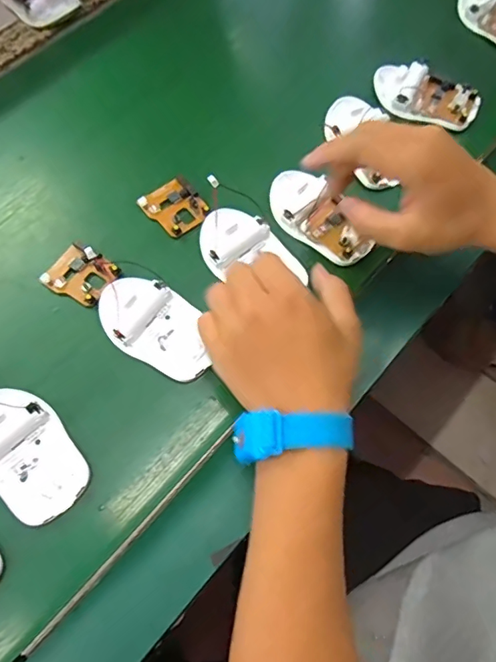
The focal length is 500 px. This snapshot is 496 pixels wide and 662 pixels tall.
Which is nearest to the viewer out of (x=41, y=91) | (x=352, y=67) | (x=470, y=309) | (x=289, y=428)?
(x=289, y=428)

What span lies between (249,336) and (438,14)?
67.3cm

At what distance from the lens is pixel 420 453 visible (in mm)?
1078

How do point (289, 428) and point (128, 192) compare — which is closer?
point (289, 428)

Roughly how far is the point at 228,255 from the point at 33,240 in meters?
0.165

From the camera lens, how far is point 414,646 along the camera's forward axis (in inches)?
15.25

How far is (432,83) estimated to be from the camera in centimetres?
47.9

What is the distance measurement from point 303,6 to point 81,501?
29.54 inches

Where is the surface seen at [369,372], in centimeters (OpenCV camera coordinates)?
(9.1, 3.1, 37.4)

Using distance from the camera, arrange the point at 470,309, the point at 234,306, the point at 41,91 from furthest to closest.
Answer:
the point at 470,309 → the point at 41,91 → the point at 234,306

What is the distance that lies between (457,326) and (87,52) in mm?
990

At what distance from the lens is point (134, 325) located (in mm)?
369

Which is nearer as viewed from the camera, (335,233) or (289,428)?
(289,428)

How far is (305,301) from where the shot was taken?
298mm

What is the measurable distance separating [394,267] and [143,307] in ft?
0.654

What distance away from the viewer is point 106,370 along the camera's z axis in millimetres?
392

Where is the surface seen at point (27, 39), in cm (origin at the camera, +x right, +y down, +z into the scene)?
(-22.5, -29.8, 50.9)

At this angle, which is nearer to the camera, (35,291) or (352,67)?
(35,291)

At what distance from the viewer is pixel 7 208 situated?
16.96 inches

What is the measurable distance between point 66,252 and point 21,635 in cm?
26.9

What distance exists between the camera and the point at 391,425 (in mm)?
1094

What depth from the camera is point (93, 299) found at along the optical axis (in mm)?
389

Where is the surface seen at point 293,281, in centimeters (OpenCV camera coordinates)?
(2.8, -3.0, 30.7)
